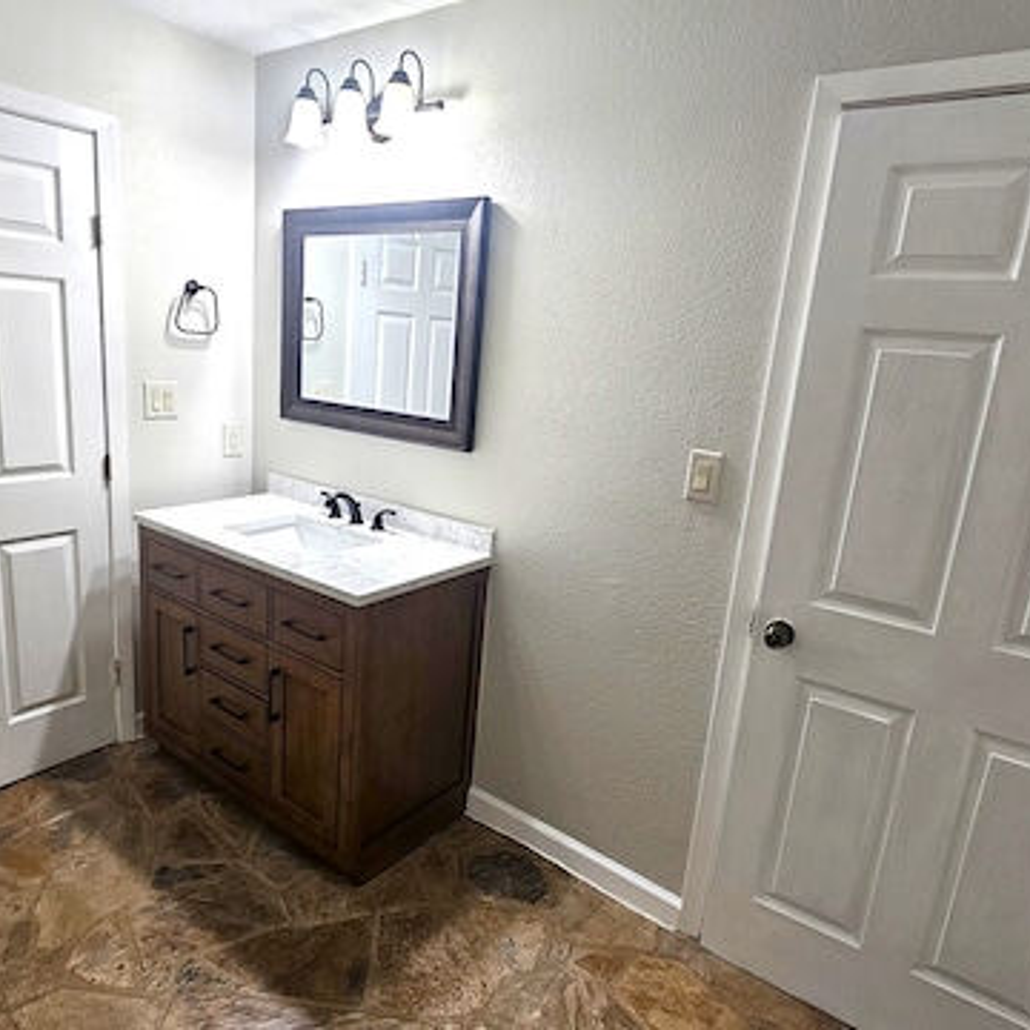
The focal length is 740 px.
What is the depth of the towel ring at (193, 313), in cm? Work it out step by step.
Edges: (193, 278), (193, 341)
Actual size ≈ 20.9 cm
Size in pixels = 341 − 278 = 63 px
Depth = focal length × actual size ÷ size in pixels = 740 × 20.9 ÷ 63 = 245.5 cm
